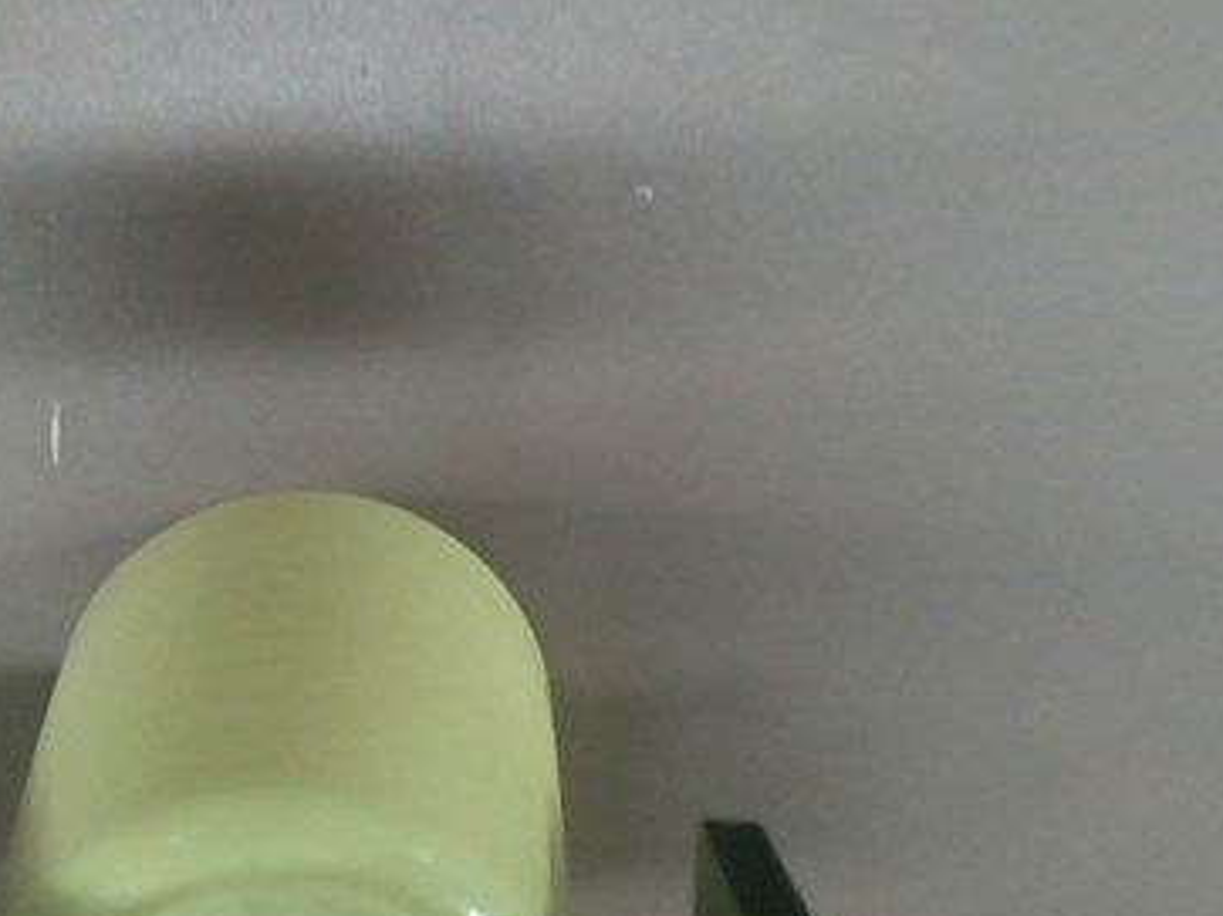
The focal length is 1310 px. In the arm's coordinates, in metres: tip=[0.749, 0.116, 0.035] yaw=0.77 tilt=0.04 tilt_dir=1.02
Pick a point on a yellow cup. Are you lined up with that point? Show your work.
Yellow cup: pixel (295, 745)
Spot straight below the gripper: (334, 853)
Offset right in the image: about -0.003 m
Offset up in the image: about 0.028 m
Image right, in the arm's axes = (cos(yaw), sin(yaw)) = (cos(0.77), sin(0.77)) = (0.718, 0.696)
Image up, in the arm's axes = (-sin(yaw), cos(yaw)) = (-0.696, 0.718)
Move = offset right * image right + offset up * image up = -0.003 * (0.718, 0.696) + 0.028 * (-0.696, 0.718) = (-0.022, 0.018) m
Goal = tip + move = (0.749, 0.116) + (-0.022, 0.018) = (0.727, 0.134) m
Distance to move = sqrt((-0.022)^2 + 0.018^2) = 0.028 m
Lined up (within 0.02 m)? 0.028 >= 0.02, so no
